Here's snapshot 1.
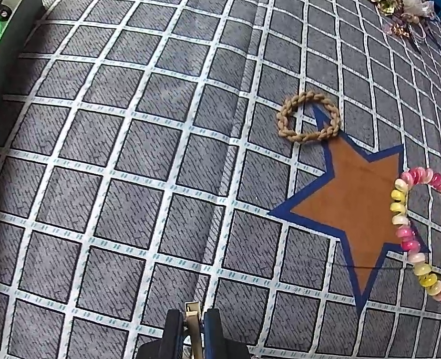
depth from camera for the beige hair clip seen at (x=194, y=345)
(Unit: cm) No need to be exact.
roughly 11 cm
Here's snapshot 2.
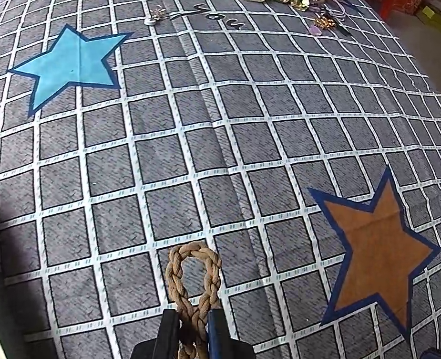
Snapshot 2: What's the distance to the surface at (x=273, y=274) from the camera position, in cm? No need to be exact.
roughly 20 cm
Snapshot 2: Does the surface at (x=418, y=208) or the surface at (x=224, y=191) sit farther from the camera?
the surface at (x=418, y=208)
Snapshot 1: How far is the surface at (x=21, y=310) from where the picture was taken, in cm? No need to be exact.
roughly 14 cm
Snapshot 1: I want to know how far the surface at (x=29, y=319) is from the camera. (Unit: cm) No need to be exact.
roughly 14 cm
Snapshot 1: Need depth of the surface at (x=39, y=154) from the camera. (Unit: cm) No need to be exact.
roughly 17 cm
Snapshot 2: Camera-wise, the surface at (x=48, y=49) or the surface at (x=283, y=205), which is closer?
the surface at (x=283, y=205)
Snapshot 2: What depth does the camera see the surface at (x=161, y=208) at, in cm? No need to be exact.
roughly 20 cm
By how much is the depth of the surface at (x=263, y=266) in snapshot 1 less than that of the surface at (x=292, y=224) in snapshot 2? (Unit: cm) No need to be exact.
3 cm
